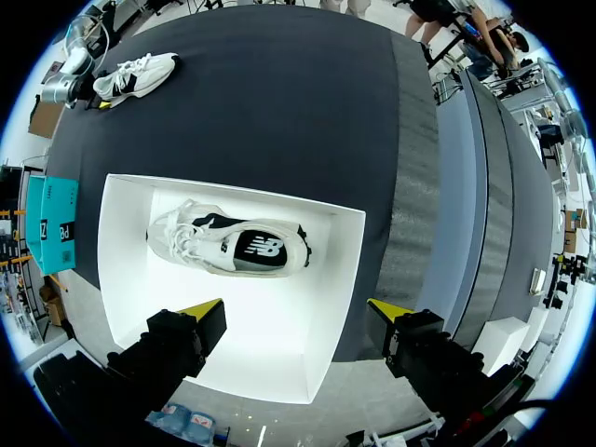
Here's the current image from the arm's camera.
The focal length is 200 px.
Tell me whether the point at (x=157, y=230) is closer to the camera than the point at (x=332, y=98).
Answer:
Yes
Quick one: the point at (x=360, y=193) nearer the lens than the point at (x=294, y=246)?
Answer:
No
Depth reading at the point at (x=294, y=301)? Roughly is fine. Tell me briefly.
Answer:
I'd estimate 351mm.
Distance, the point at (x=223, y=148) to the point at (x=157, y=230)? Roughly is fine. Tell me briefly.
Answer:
Around 192mm.
